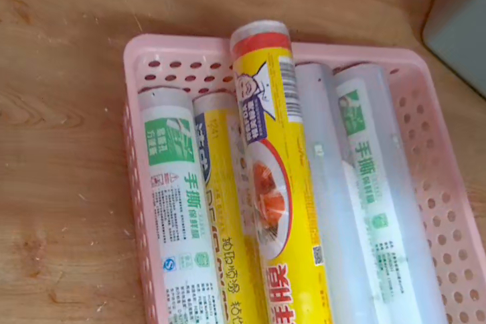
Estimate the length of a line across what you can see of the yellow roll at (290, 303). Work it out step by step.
Actual size ~ 3.7 cm
Opposite edges: (268, 307), (328, 297)
Size in the image = sqrt((328 - 268)**2 + (307 - 297)**2) = 61 px
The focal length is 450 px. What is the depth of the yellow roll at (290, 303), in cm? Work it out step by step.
Depth = focal length * actual size / size in the image = 450 * 3.7 / 61 = 27.3 cm
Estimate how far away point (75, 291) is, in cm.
31.4
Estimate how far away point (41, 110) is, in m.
0.340
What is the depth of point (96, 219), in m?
0.332
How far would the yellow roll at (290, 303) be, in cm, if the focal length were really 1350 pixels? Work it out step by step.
Depth = focal length * actual size / size in the image = 1350 * 3.7 / 61 = 81.9 cm
